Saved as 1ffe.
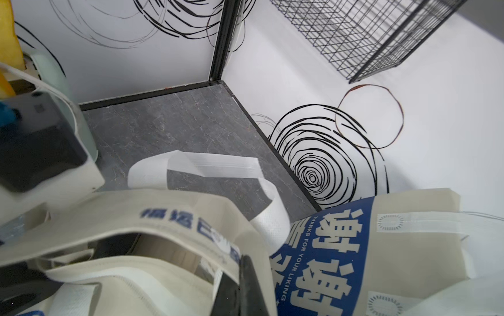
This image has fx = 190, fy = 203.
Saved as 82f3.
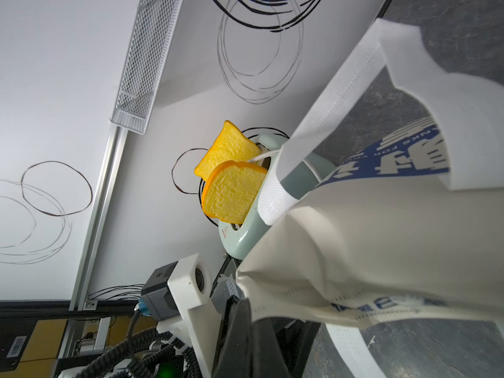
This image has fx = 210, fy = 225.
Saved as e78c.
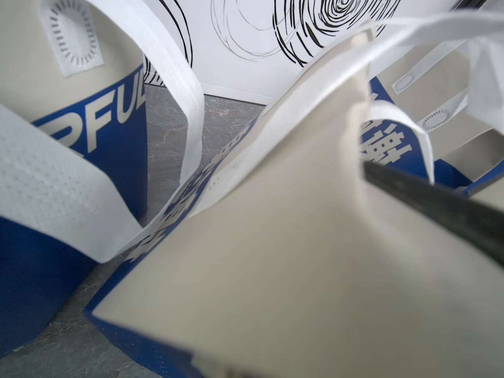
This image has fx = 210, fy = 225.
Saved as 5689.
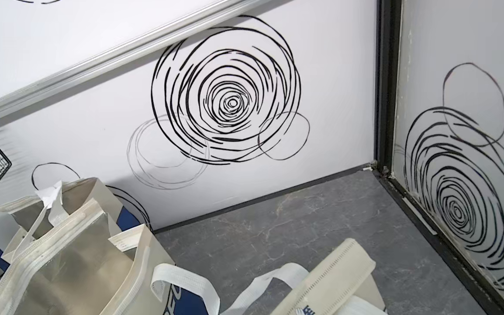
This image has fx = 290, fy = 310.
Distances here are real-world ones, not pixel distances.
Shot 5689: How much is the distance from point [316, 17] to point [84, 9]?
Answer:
Estimated: 43.1cm.
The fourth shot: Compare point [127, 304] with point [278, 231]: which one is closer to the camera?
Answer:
Should be point [127, 304].
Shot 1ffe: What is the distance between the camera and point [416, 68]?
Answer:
Around 32.1cm.
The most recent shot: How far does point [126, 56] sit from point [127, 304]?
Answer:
The distance is about 41.1cm.
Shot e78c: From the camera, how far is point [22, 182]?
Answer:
5.7cm, roughly.
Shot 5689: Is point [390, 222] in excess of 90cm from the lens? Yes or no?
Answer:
no
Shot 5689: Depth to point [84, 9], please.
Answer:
Roughly 50.7cm from the viewpoint.
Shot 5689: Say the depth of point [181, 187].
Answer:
74.4cm or so.
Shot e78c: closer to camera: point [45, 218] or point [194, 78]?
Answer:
That would be point [45, 218].
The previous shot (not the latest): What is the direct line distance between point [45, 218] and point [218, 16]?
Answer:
Around 50.5cm, point to point.
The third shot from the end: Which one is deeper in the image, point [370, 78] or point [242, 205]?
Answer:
point [242, 205]
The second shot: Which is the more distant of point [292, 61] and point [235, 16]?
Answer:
Point [292, 61], by depth.
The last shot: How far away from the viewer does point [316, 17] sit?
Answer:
It's roughly 60.8cm from the lens.
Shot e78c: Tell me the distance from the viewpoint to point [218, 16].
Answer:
43.5cm from the camera.
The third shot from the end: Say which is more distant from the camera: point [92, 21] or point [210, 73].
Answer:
Probably point [210, 73].
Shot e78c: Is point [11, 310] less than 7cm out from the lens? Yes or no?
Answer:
no
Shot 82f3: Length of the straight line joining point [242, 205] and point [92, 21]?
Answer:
Best guess: 36.5cm.
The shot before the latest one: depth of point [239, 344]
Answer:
It's about 4.6cm away.
